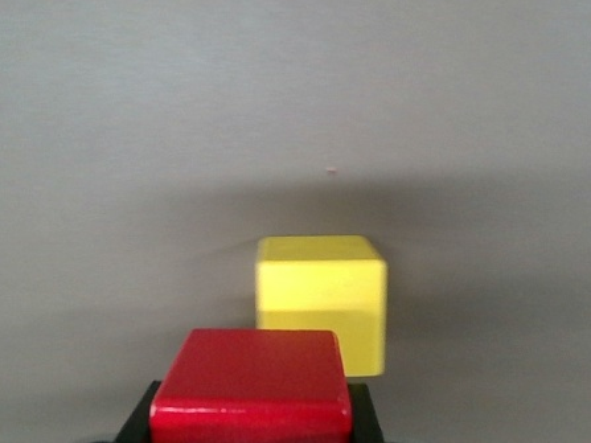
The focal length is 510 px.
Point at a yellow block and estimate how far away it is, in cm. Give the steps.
Pixel: (321, 296)
Edge pixels: (255, 306), (386, 306)
Size in pixels = 386 − 255 = 131 px
True size ≈ 5.2 cm
Depth = focal length × true size / size in pixels = 510 × 5.2 / 131 = 20.2 cm
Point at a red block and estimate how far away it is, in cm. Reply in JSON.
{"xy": [249, 430], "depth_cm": 12.7}
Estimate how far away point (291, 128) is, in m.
0.238
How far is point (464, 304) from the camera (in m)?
0.256
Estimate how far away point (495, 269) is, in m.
0.254
